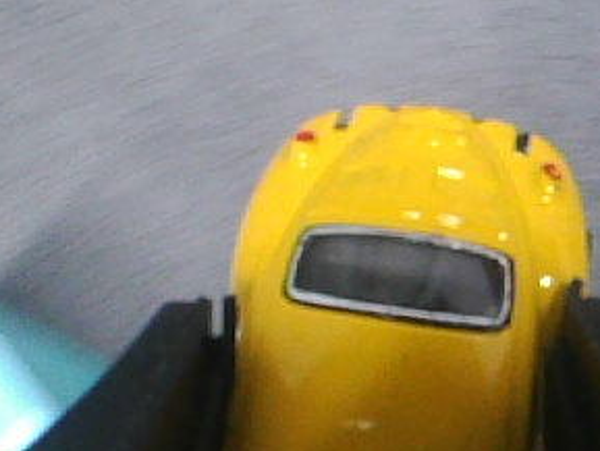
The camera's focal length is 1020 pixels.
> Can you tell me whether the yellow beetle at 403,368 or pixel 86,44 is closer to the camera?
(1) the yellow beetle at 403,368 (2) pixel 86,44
1
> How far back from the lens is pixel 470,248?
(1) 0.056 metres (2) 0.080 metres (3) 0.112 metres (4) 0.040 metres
3
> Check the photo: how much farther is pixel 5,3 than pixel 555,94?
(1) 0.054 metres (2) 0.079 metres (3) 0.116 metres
2
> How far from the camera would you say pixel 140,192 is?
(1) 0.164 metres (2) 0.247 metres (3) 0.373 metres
3
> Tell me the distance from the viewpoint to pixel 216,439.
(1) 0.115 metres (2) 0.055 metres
1
